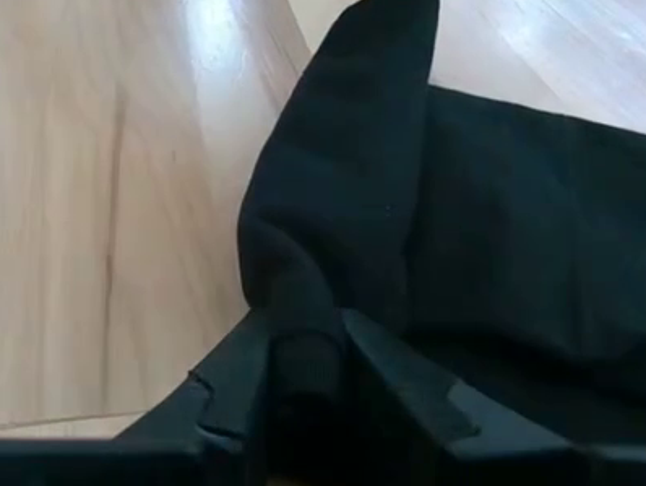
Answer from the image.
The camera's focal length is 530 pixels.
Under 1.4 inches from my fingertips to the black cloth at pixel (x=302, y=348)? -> Yes.
